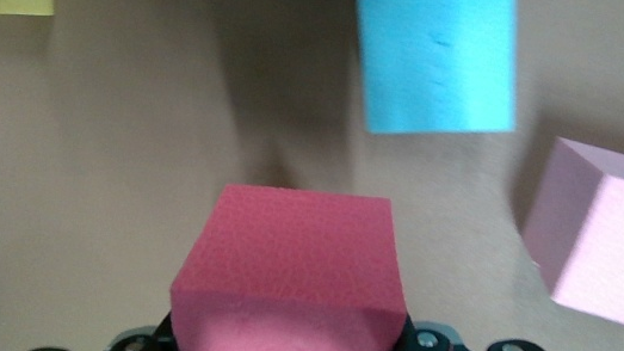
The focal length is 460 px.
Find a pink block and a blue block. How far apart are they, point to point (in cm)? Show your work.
Pink block: at (290, 303), depth ≈ 11.7 cm
Blue block: at (436, 41), depth ≈ 18.5 cm
Difference in the image plane ≈ 9.6 cm
Depth difference = 18.5 - 11.7 = 6.8 cm
Straight-line distance = sqrt(difference in the image plane^2 + depth difference^2) = sqrt(9.6^2 + 6.8^2) = 11.8 cm
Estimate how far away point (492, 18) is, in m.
0.178
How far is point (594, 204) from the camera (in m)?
0.186
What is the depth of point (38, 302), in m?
0.334
